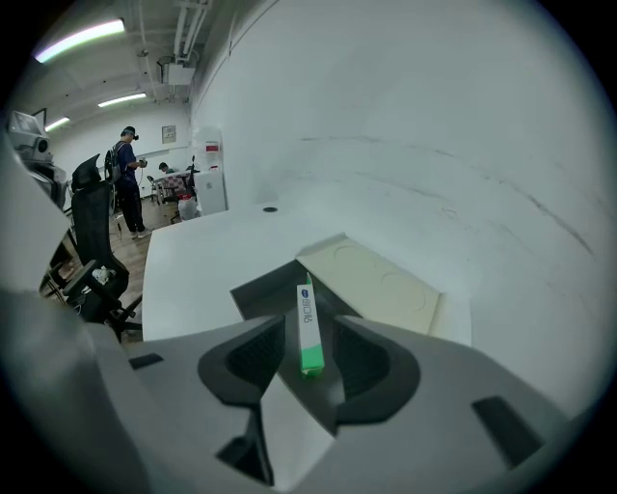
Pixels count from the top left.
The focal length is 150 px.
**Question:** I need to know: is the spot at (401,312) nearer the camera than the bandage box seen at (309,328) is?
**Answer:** no

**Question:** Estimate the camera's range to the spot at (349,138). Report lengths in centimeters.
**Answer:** approx. 38.3 cm

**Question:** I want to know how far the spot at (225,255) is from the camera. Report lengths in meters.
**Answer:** approx. 0.334 m

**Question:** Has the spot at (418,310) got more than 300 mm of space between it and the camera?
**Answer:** no

